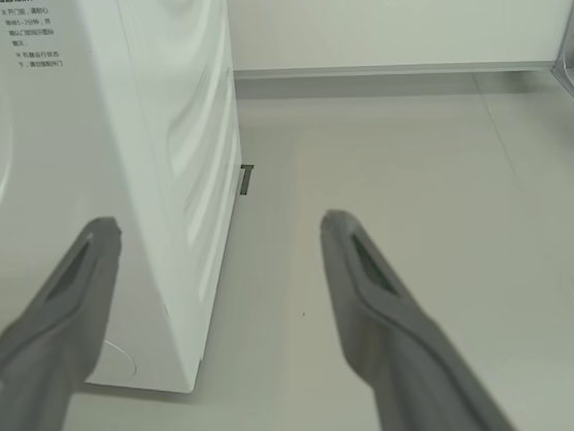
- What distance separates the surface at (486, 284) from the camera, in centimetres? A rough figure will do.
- 67 cm.
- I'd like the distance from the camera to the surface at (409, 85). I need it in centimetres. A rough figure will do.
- Depth: 96 cm.
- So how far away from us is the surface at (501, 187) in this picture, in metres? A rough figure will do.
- That's 0.78 m.
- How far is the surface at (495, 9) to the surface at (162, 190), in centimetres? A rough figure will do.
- It comes to 64 cm.
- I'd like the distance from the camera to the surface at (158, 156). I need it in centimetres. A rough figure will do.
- Roughly 39 cm.
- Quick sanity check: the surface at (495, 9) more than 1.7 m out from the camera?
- no
